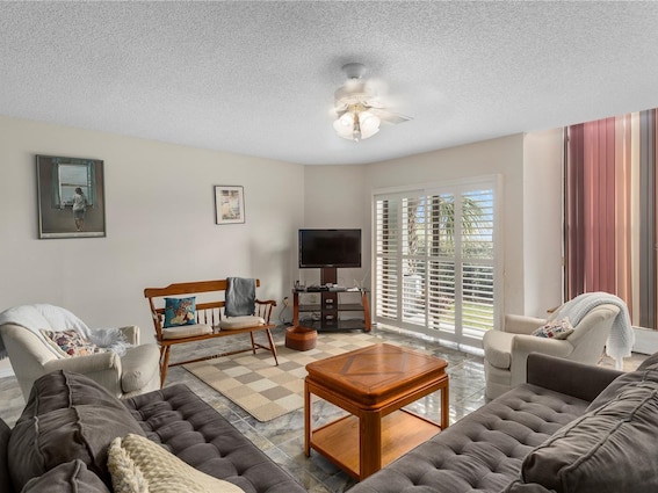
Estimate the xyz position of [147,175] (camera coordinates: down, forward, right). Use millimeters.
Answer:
(-816, 4192, -2086)

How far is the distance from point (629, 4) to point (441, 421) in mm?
2436

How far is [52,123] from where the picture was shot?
355 centimetres

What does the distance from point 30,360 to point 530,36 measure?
3.43m

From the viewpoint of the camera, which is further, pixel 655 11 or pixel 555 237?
pixel 555 237

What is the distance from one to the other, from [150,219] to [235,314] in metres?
1.50

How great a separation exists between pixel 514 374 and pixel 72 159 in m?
4.45

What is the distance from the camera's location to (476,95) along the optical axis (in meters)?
2.86

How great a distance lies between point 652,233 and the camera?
373cm

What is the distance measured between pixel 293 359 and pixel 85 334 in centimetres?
192

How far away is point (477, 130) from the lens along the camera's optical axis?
3.75 meters

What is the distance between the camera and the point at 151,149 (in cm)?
421

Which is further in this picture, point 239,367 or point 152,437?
point 239,367

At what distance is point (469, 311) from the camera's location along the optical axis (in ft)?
13.9

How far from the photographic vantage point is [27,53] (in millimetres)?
2183

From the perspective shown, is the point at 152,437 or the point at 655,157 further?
the point at 655,157

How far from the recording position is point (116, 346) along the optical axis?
115 inches

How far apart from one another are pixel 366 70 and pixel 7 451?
249cm

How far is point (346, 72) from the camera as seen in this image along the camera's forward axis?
7.78 feet

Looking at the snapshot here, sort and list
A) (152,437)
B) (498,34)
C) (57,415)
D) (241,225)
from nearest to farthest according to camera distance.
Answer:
(57,415)
(152,437)
(498,34)
(241,225)

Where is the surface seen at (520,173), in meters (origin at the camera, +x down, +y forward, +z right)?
(-0.76, 3.84, 2.00)

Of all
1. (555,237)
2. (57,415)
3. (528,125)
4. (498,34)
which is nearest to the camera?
(57,415)

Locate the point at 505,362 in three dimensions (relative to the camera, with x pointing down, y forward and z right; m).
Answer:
(0.86, 2.73, 1.31)
